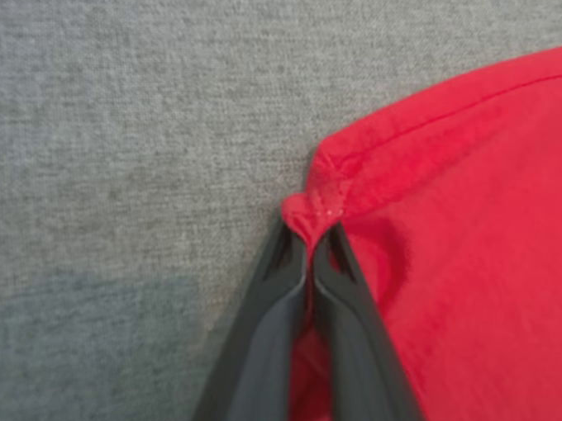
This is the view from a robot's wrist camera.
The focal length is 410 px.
So how far away from us is the point at (354,331) in this picture in centimeters? -> 7.0 cm.
How far away does the point at (288,283) sit from the point where this was shot in centimeters? -> 7.9 cm.
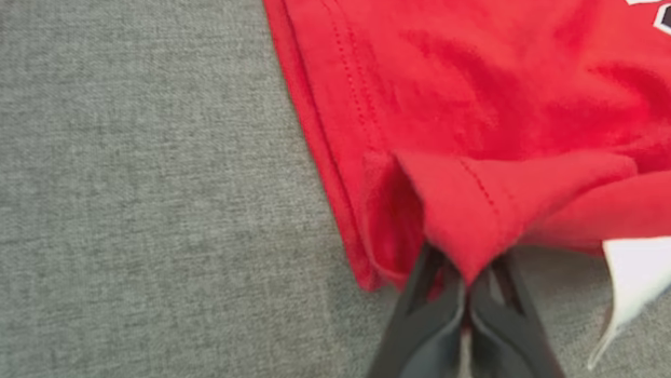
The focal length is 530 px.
So how far away from us is the point at (104,255) in this picture in centimeters? -> 13.9 cm.
How far away does the point at (347,100) sit from the point where this was shot in centimeters? -> 15.8 cm.
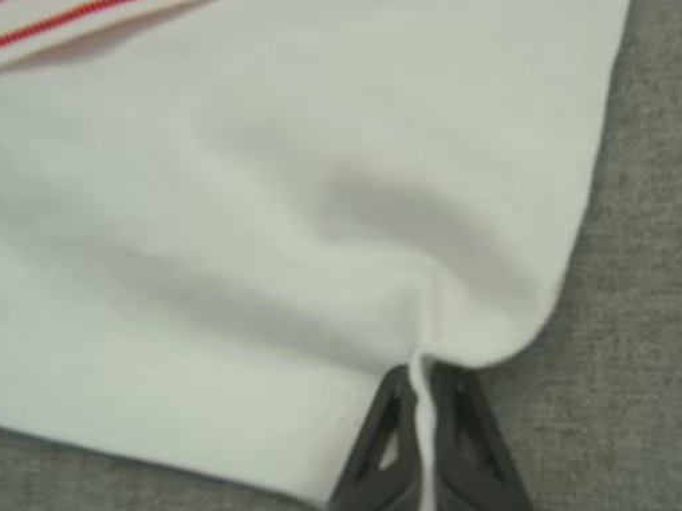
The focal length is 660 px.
So how far away from us is the point at (386,475) in this picture in centimeters? -> 7.7 cm.
How far away does the point at (145,289) sit from the point where this was shot in centimeters? -> 10.9 cm.
